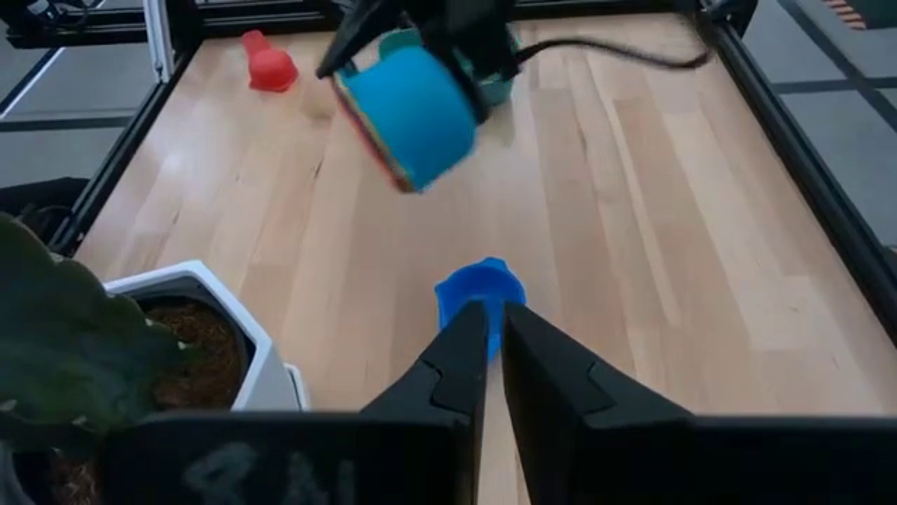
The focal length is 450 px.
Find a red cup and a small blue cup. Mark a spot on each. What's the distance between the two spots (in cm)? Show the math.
Red cup: pixel (272, 68), depth ≈ 56.9 cm
Small blue cup: pixel (484, 282), depth ≈ 36.6 cm
Gap across the image ≈ 35.8 cm
Depth gap = 56.9 − 36.6 = 20.3 cm
Straight-line distance = √(gap across the image² + depth gap²) = √(35.8² + 20.3²) = 41.2 cm
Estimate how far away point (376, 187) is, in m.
0.469
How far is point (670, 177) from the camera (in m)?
0.447
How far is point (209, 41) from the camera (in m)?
0.668
